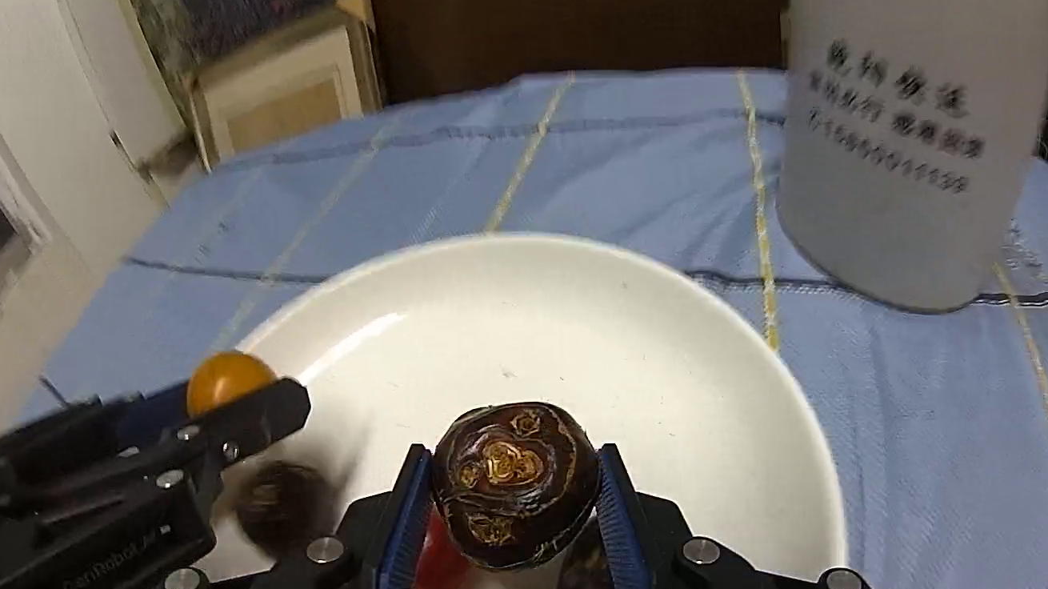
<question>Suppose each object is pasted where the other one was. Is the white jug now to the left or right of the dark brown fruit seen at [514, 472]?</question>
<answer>left</answer>
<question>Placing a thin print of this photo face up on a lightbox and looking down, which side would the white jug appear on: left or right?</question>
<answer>right</answer>
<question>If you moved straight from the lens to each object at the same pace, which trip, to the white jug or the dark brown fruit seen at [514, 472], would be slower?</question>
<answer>the white jug</answer>
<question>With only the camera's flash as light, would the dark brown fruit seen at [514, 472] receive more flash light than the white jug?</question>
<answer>yes</answer>
